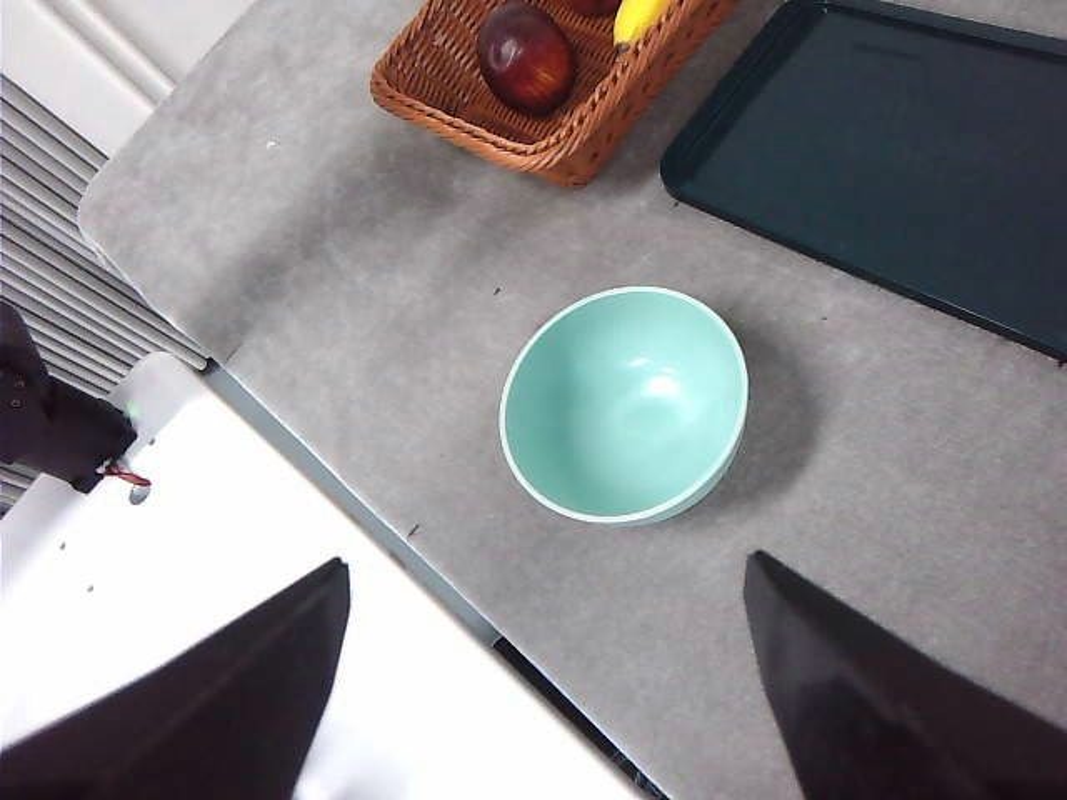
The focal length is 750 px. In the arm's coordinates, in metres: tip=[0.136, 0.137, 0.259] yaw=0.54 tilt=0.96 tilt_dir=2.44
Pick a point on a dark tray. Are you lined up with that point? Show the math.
Dark tray: at (884, 137)
Going straight down, the gripper lands at: (783, 731)
Gap right in the image ≈ 0.100 m
Gap up in the image ≈ 0.292 m
Image right, in the arm's axes = (cos(yaw), sin(yaw)) = (cos(0.54), sin(0.54)) = (0.858, 0.514)
Image up, in the arm's axes = (-sin(yaw), cos(yaw)) = (-0.514, 0.858)
Move = gap right * image right + gap up * image up = 0.100 * (0.858, 0.514) + 0.292 * (-0.514, 0.858) = (-0.064, 0.302) m
New position = tip + move = (0.136, 0.137) + (-0.064, 0.302) = (0.072, 0.439) m
Distance to move = sqrt((-0.064)^2 + 0.302^2) = 0.309 m
Lined up (within 0.02 m)? 0.309 >= 0.02, so no
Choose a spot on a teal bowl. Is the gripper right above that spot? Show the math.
Teal bowl: at (624, 400)
Going straight down, the gripper lands at: (783, 731)
Gap right in the image ≈ -0.056 m
Gap up in the image ≈ 0.163 m
Image right, in the arm's axes = (cos(yaw), sin(yaw)) = (cos(0.54), sin(0.54)) = (0.858, 0.514)
Image up, in the arm's axes = (-sin(yaw), cos(yaw)) = (-0.514, 0.858)
Move = gap right * image right + gap up * image up = -0.056 * (0.858, 0.514) + 0.163 * (-0.514, 0.858) = (-0.132, 0.111) m
New position = tip + move = (0.136, 0.137) + (-0.132, 0.111) = (0.004, 0.248) m
Distance to move = sqrt((-0.132)^2 + 0.111^2) = 0.172 m
Lined up (within 0.02 m)? 0.172 >= 0.02, so no
